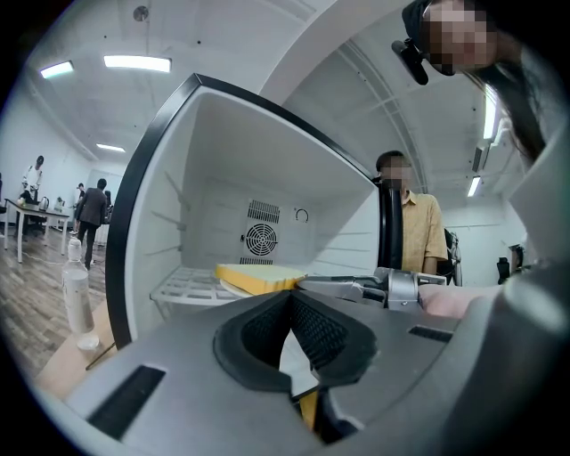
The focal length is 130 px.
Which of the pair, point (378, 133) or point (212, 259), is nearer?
point (212, 259)

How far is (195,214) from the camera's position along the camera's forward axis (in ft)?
0.843

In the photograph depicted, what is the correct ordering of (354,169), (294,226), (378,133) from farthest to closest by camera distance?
(378,133) > (294,226) > (354,169)

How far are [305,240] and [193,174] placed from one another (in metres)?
0.336

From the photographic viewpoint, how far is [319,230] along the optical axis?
1.328 feet

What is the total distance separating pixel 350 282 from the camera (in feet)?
0.431

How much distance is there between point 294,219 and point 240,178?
190 millimetres

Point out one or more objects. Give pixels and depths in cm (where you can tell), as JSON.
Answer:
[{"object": "bread", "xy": [259, 278], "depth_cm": 14.5}, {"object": "bottle", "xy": [76, 294]}]

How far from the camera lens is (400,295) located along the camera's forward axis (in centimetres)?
10.0

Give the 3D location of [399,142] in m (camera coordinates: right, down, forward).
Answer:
(2.413, -1.809, 2.067)

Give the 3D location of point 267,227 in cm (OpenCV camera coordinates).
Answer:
(-4.8, 0.2, 34.8)

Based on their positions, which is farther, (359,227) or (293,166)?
(359,227)

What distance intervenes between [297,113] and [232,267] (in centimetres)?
283.8

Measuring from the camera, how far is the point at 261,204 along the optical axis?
345mm

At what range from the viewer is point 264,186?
32.1 cm

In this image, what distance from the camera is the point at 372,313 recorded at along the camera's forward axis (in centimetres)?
6.2

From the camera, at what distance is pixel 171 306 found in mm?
106

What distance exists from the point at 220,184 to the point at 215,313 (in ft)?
0.972
